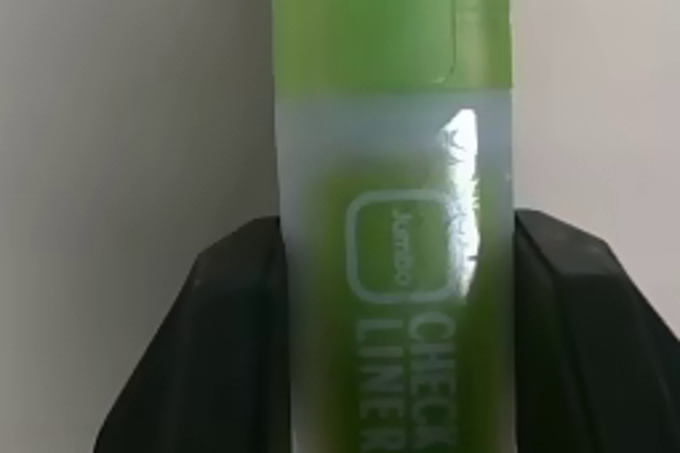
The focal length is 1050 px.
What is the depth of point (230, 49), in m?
0.178
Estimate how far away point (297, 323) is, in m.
0.111
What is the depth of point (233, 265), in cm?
10.8
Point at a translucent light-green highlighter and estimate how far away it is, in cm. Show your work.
Pixel: (390, 105)
Edges: (284, 221), (514, 214)
Size in the image = sqrt((514 - 284)**2 + (221 - 214)**2) = 230 px
Physical size ~ 2.4 cm
Depth = focal length * physical size / size in the image = 1050 * 2.4 / 230 = 11.0 cm
